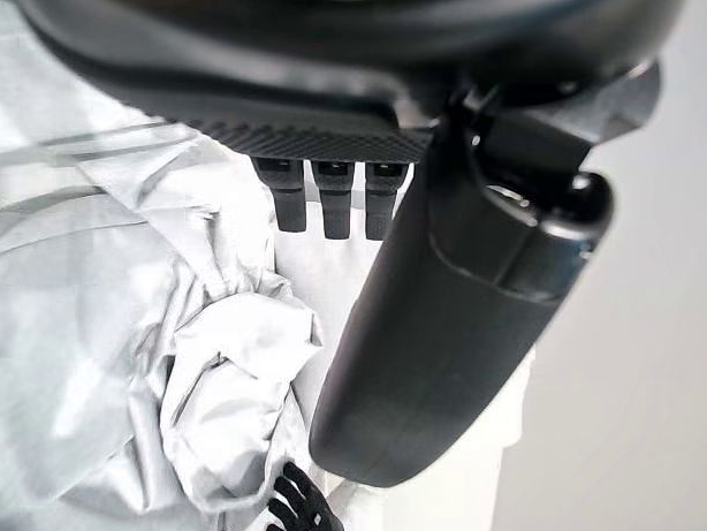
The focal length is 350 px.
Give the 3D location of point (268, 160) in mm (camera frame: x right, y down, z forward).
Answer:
(-28, -34, 118)

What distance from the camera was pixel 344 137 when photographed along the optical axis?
2.46 inches

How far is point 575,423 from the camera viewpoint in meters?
0.61

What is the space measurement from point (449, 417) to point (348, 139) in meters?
0.07

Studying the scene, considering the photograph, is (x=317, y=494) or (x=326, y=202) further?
(x=317, y=494)

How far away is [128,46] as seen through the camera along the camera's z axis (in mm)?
47

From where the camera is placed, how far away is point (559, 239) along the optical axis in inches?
2.04

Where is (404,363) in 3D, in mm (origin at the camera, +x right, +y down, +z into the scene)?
(11, 21, 75)

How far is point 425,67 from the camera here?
0.155ft

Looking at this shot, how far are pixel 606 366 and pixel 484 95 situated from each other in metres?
0.71

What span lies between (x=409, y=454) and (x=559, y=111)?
0.282ft

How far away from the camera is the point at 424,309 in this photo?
0.217 feet

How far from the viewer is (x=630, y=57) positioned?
4.4 centimetres

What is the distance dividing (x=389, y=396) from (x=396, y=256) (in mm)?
36

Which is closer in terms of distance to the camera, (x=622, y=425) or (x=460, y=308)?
(x=460, y=308)

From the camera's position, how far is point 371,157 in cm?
7.3

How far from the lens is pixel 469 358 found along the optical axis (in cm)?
6.9

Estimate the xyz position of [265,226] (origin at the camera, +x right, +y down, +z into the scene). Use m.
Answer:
(-0.094, -0.042, 0.380)

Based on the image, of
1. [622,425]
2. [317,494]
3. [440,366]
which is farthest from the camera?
[622,425]

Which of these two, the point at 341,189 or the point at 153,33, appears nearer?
the point at 153,33

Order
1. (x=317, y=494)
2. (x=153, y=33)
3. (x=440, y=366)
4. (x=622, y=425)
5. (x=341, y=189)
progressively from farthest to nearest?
1. (x=622, y=425)
2. (x=317, y=494)
3. (x=341, y=189)
4. (x=440, y=366)
5. (x=153, y=33)

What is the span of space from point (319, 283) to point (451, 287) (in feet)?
1.21
